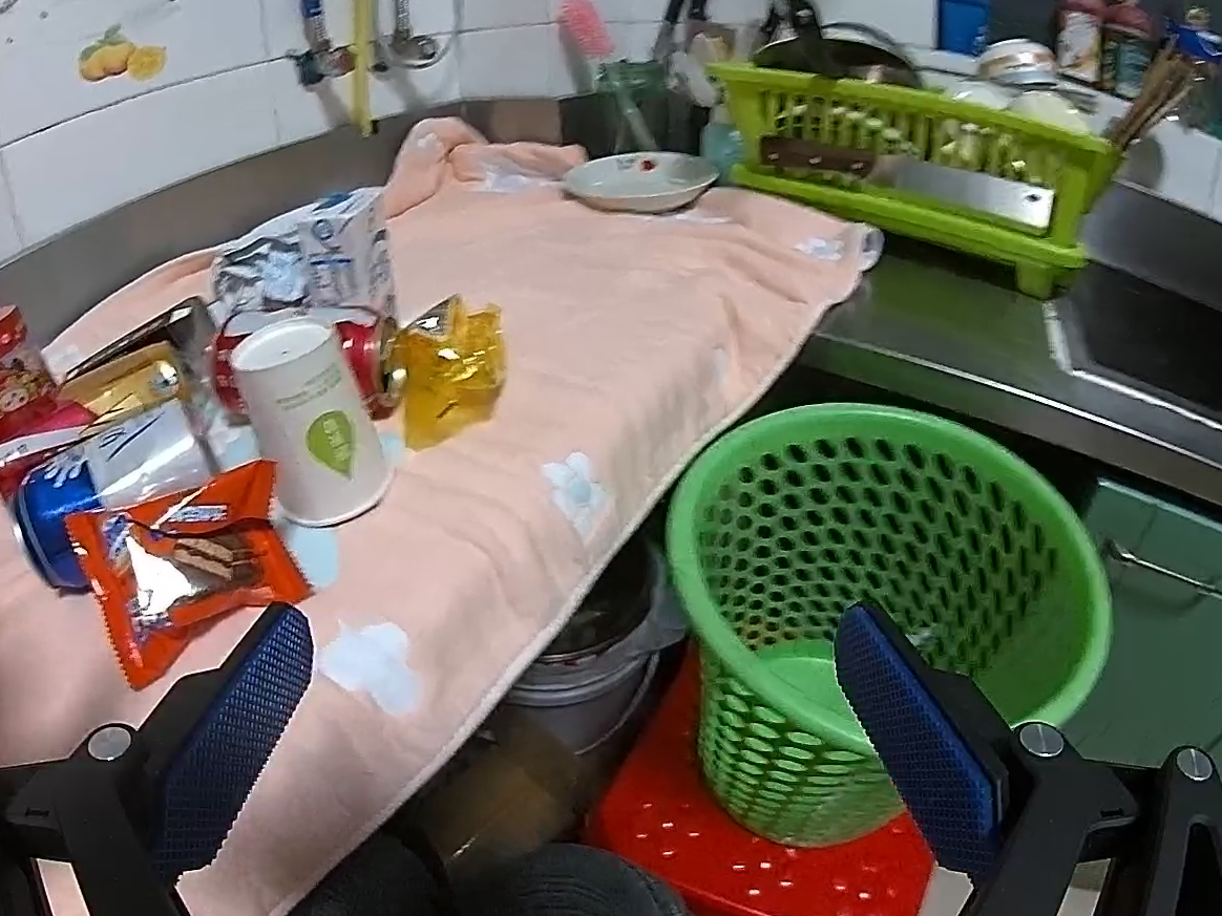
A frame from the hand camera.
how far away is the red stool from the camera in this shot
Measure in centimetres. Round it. 36
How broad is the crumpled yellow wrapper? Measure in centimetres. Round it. 6
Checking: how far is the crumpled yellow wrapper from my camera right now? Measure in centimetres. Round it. 34
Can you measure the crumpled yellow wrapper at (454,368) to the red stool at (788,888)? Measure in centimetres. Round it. 43
